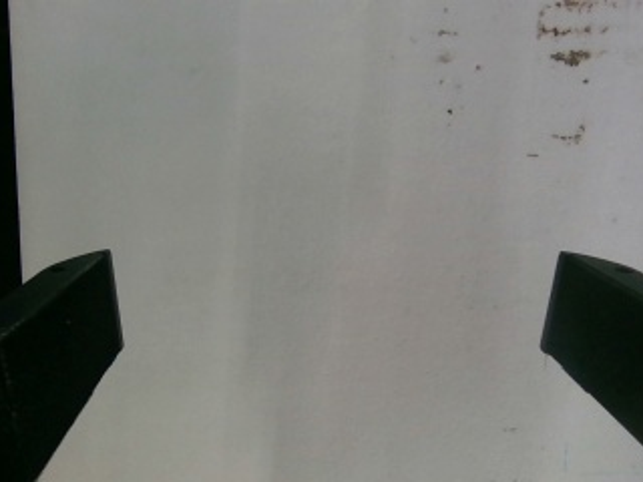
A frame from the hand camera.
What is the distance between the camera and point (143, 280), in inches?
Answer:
Approximately 7.5 in.
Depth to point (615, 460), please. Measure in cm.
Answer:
Around 21.5 cm.
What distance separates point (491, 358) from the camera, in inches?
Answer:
That's 8.1 in.
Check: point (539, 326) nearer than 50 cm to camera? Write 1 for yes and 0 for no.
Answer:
1
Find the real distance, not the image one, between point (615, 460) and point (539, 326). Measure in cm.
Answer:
Looks like 7.6 cm.
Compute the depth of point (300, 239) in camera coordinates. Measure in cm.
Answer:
It's about 19.3 cm away.
